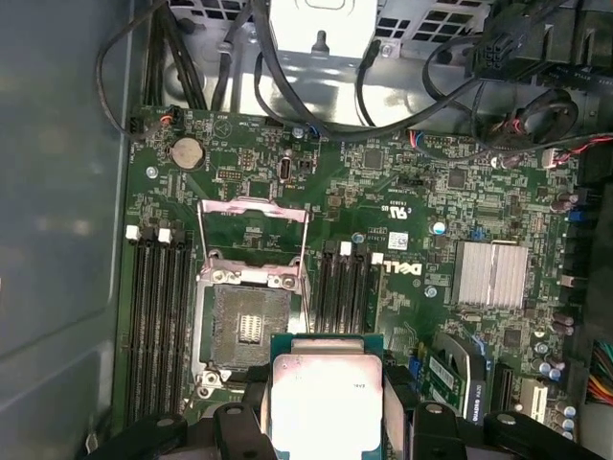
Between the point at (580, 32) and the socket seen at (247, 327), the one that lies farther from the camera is the socket seen at (247, 327).
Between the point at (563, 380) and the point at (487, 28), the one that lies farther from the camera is the point at (563, 380).
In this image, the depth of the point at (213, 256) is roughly 10.0 inches.
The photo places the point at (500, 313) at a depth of 10.4 inches.
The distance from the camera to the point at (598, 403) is 9.7 inches.
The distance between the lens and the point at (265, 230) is 10.1 inches.
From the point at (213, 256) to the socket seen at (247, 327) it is 2.1 inches.
